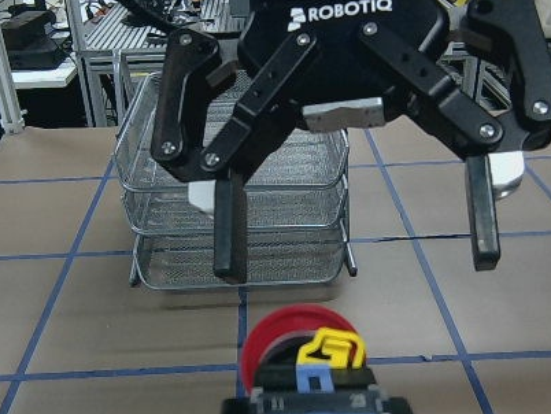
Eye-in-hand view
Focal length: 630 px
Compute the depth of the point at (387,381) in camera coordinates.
approximately 65.8 centimeters
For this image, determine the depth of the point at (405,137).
approximately 119.6 centimeters
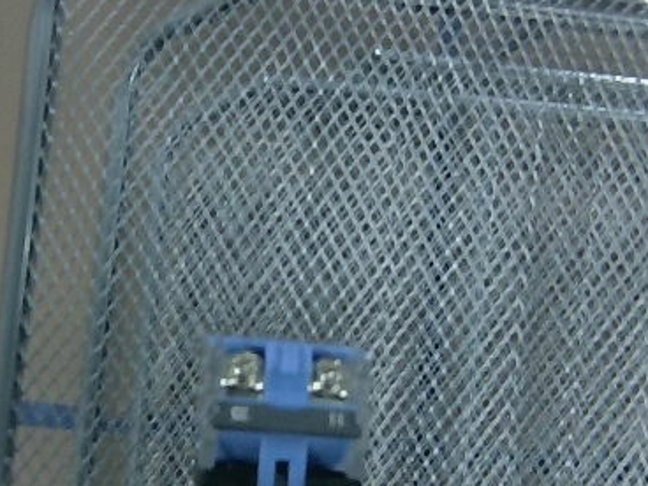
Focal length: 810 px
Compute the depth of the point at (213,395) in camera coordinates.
approximately 16.2 centimeters
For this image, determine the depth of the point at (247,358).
approximately 16.4 centimeters
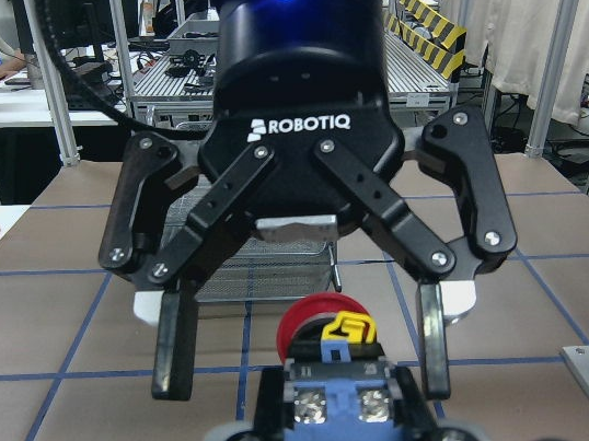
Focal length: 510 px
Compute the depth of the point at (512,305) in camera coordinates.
approximately 78.4 centimeters
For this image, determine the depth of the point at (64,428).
approximately 59.6 centimeters
